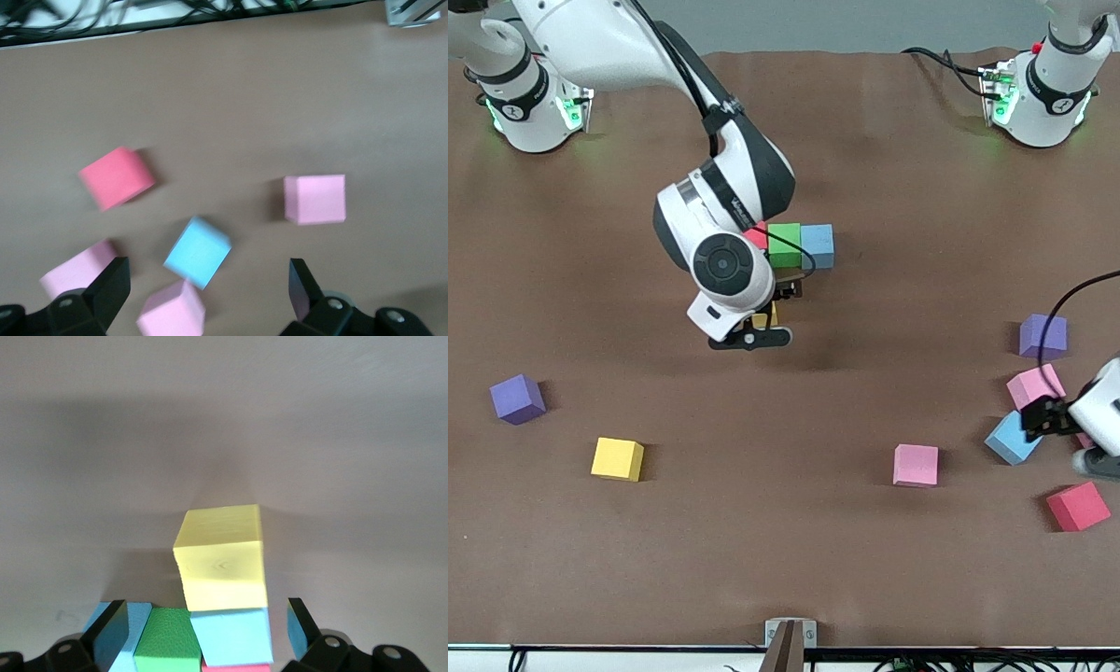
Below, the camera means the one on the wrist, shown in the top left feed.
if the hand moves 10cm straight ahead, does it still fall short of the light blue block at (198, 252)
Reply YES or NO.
YES

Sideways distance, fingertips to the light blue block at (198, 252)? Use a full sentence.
In the left-right direction, the light blue block at (198, 252) is displaced from the claw by 0.025m to the left.

